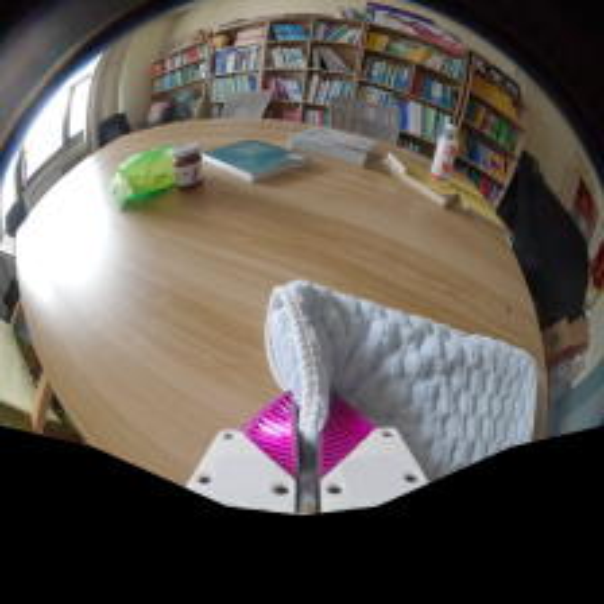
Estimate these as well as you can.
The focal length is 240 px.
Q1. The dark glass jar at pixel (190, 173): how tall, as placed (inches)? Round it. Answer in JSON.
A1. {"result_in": 4}

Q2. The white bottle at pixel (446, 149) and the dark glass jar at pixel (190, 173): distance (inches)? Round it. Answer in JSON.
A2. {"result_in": 26}

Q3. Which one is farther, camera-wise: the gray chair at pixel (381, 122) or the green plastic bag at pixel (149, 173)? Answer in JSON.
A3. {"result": "gray chair"}

